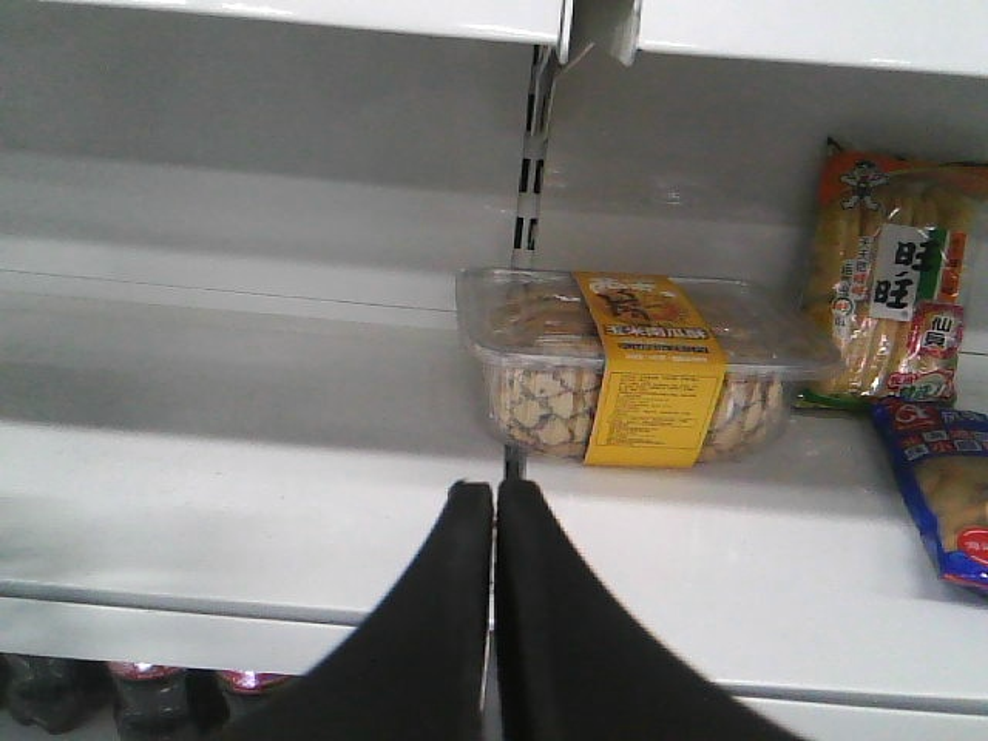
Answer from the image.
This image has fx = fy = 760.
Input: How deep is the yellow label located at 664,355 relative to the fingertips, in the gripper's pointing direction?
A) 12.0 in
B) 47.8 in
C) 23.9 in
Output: A
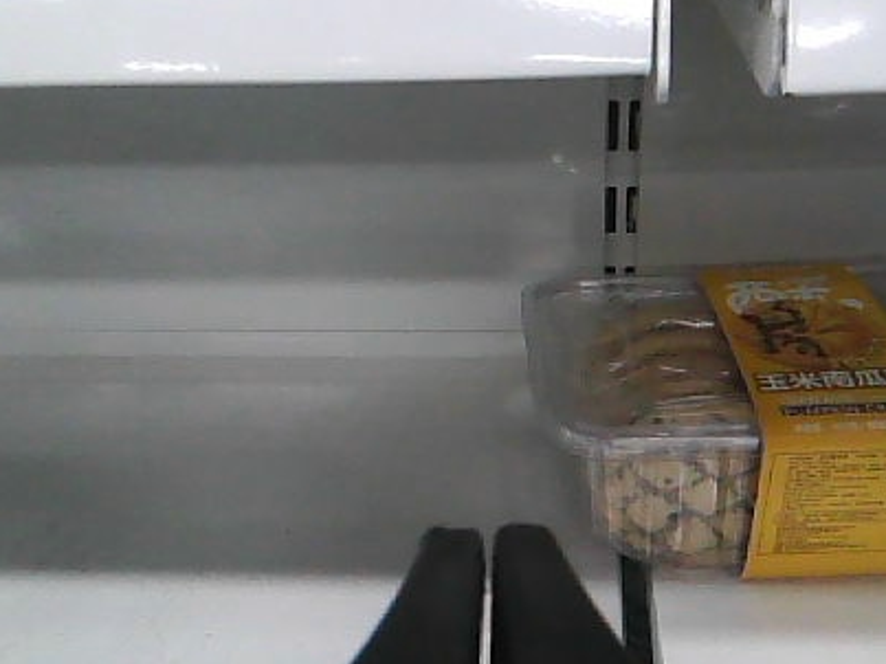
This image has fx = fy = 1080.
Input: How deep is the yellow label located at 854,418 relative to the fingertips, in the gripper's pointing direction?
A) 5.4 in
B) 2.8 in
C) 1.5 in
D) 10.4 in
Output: D
